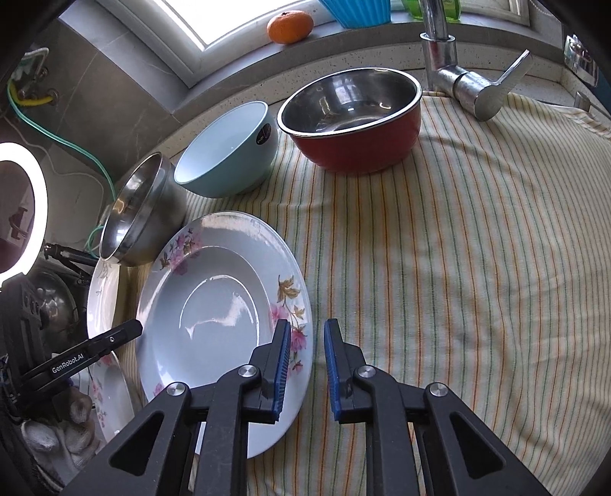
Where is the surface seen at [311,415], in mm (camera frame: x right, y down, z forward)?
(3, 98, 131)

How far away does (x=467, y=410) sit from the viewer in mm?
51

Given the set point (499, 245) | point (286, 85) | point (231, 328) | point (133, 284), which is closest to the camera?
point (499, 245)

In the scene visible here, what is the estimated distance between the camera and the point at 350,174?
0.178 m

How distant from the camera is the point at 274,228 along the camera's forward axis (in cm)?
18.7

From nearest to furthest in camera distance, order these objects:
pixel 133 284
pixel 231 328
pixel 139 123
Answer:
pixel 231 328 < pixel 133 284 < pixel 139 123

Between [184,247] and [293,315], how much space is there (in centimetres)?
13.2

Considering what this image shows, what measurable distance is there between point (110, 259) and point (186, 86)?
44.4cm

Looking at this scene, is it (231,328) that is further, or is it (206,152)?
(206,152)

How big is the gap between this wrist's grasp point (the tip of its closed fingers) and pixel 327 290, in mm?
34

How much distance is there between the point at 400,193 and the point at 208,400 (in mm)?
167

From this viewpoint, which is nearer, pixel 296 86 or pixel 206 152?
pixel 206 152

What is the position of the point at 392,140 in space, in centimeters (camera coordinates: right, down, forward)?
(5.4, -7.8, 12.7)

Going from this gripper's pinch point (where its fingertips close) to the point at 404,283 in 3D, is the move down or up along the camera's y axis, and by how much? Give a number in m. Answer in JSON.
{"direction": "up", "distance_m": 0.025}

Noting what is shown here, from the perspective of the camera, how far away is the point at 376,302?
14.1 cm

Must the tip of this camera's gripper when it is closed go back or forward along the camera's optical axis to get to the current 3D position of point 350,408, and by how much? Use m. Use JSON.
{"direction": "back", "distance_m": 0.065}

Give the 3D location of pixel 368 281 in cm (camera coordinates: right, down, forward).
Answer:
(3.9, 1.0, 14.7)

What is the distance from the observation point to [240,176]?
0.175 metres

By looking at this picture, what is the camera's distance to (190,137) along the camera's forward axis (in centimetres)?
39.3

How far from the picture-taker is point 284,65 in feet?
0.896

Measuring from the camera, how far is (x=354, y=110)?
17.3cm

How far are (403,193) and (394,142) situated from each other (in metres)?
0.040

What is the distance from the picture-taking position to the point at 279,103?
0.329m

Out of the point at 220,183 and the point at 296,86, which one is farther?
the point at 296,86

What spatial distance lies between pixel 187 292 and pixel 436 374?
0.206 metres

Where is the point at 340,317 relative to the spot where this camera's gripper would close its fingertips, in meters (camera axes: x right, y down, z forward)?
(0.020, -0.003, 0.017)

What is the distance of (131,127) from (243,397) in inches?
22.50
